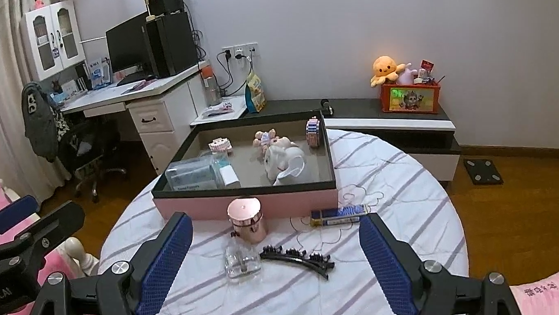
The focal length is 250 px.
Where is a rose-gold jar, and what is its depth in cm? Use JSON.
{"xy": [243, 212], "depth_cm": 31.0}
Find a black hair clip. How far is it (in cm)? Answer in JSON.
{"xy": [316, 262], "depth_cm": 27.1}
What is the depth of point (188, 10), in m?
1.429
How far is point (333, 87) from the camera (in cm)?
147.4
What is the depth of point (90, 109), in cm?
140.7
